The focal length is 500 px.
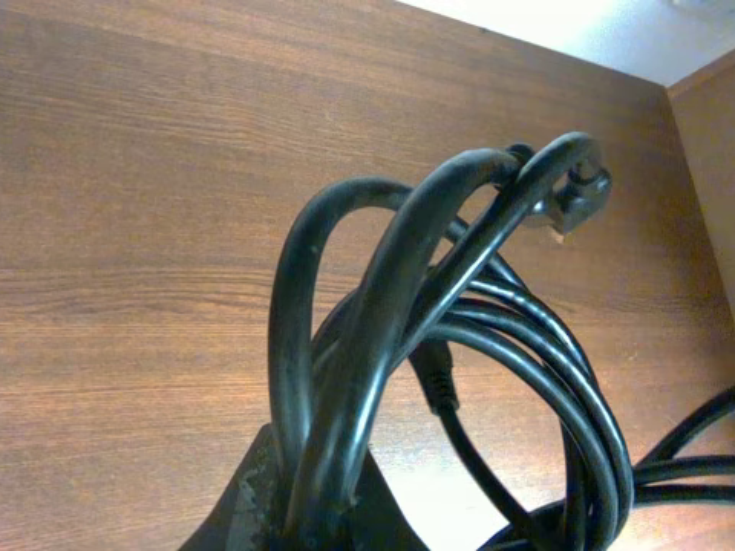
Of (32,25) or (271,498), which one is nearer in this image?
(271,498)

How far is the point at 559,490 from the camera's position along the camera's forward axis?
58.4cm

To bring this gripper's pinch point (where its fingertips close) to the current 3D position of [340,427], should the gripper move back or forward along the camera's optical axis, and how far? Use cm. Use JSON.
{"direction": "back", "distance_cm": 2.7}

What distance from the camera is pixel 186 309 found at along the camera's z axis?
1.392 feet

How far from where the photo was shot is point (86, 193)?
1.332ft

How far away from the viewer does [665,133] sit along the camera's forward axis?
3.001 feet

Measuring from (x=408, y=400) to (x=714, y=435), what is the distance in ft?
1.719

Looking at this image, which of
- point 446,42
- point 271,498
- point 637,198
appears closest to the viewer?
point 271,498

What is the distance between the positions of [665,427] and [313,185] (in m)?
0.575

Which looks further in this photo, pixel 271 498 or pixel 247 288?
pixel 247 288

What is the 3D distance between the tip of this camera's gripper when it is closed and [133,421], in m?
0.347

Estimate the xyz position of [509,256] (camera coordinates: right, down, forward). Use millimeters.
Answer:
(174, -24, 639)

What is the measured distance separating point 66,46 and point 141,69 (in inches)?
2.62

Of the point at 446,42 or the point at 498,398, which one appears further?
the point at 446,42

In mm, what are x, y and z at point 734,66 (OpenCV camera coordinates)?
(606, -348, 882)

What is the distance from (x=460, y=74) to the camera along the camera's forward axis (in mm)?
688

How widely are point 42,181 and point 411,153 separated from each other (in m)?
0.394

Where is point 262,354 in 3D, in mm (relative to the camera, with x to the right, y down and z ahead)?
(-97, 72, 449)

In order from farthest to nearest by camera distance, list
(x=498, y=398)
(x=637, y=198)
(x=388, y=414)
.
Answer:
(x=637, y=198) → (x=498, y=398) → (x=388, y=414)

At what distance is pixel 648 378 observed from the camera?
0.713 m

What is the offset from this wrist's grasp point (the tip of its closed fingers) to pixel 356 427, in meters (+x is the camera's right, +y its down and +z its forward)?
(0.008, -0.013, -0.026)

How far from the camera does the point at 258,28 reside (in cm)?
54.1

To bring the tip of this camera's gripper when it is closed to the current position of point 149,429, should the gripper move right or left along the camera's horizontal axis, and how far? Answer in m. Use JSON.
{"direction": "left", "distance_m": 0.166}

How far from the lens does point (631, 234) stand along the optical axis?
0.782m

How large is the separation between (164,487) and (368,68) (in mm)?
505

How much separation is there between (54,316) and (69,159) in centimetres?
13.8

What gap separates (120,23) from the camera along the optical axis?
0.462m
